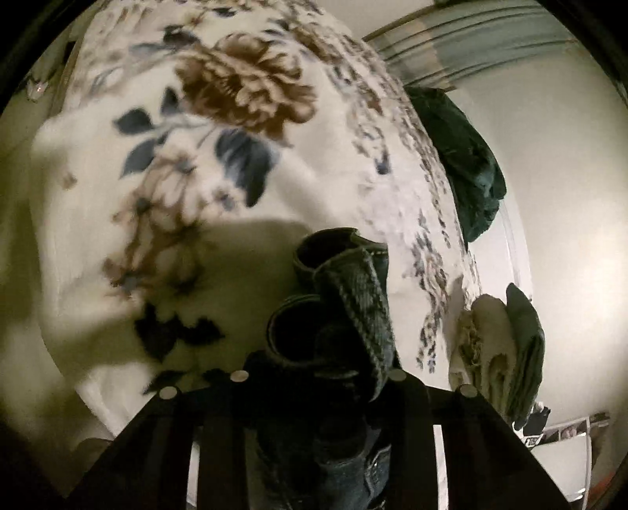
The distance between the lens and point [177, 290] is twelve centimetres.
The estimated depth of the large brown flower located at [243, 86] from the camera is sixteen centimetres.
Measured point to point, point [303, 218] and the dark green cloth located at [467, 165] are one hundred seven centimetres apart.
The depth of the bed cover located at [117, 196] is ten centimetres.
